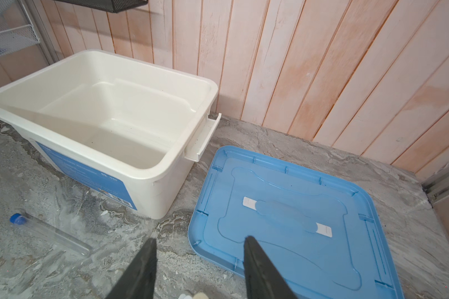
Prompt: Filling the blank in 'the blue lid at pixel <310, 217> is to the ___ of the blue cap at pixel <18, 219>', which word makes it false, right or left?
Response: left

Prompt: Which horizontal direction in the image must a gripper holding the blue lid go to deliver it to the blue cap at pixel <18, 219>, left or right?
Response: left

